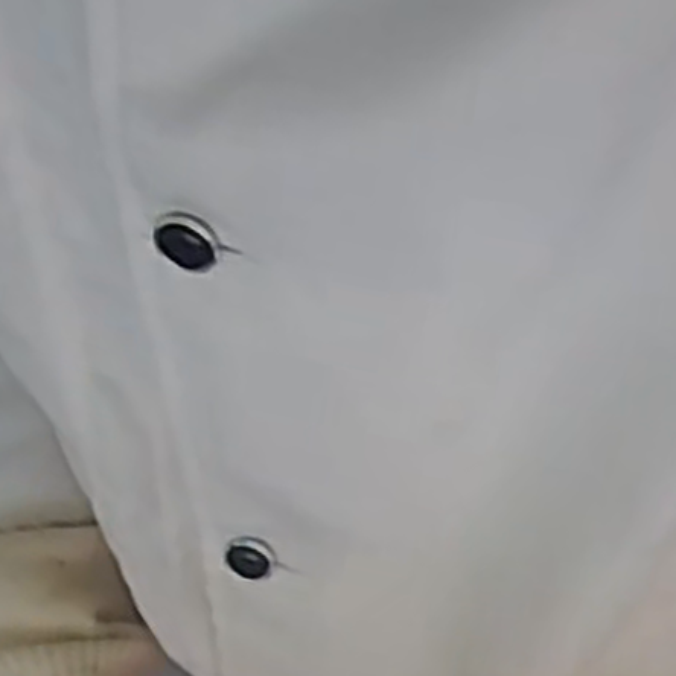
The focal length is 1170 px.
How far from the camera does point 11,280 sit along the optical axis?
29.7cm

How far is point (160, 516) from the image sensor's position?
32.9 cm

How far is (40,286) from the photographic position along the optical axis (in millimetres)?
296

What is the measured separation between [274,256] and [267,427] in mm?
52

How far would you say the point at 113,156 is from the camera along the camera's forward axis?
0.245m

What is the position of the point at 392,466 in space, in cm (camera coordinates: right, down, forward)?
(1.3, 3.1, 27.6)

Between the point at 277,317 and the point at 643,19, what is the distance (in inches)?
3.99

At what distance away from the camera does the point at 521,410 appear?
0.248m

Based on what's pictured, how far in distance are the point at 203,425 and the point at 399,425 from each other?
53 millimetres

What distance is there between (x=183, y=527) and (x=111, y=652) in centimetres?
6.8

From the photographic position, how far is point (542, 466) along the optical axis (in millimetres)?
253

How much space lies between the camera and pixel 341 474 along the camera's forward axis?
0.930 ft

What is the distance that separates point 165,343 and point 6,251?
4.7 centimetres

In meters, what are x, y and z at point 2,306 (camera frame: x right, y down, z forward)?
(-0.083, -0.007, 0.302)

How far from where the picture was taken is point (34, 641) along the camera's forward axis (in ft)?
1.198

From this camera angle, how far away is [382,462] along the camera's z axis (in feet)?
0.904

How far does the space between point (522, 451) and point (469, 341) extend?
3.0 centimetres

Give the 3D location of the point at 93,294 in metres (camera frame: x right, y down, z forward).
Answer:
(-0.060, -0.010, 0.296)
